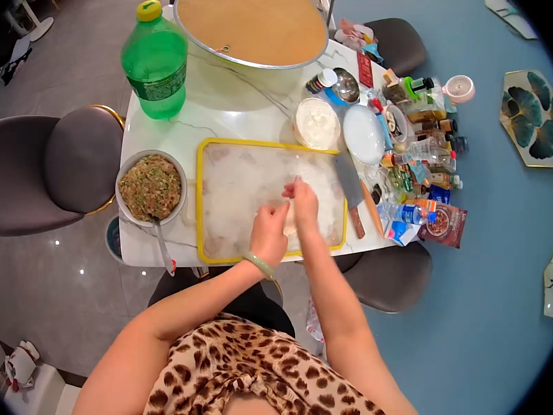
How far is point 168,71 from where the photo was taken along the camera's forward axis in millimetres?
224

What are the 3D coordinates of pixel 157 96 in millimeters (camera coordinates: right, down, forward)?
(-191, -183, 272)

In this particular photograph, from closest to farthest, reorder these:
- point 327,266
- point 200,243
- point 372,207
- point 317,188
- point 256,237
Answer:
point 327,266 < point 256,237 < point 200,243 < point 317,188 < point 372,207

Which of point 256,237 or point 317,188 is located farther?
point 317,188

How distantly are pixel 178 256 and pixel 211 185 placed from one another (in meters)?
0.19

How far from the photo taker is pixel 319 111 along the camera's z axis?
50.4cm

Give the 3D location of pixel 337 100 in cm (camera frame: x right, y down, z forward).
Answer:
(18.7, -32.0, 56.3)

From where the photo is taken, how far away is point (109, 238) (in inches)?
29.30

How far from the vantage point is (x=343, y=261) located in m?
1.08

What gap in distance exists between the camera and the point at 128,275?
991mm

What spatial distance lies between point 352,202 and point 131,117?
2.190 ft

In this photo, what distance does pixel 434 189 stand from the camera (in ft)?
2.54

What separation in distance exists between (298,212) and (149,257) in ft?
1.19

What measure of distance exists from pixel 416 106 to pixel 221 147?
2.665 feet

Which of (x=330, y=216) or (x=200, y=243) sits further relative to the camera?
(x=330, y=216)

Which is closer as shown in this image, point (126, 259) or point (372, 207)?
point (126, 259)

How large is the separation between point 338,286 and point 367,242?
1.464ft

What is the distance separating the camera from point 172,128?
427 millimetres

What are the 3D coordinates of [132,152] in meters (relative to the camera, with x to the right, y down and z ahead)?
(-0.331, -0.128, 0.395)

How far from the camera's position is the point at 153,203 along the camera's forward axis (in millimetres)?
344

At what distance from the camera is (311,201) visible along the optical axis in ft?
1.40

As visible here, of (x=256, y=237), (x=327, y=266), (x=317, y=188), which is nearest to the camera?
(x=327, y=266)

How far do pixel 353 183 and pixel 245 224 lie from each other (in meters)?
0.37
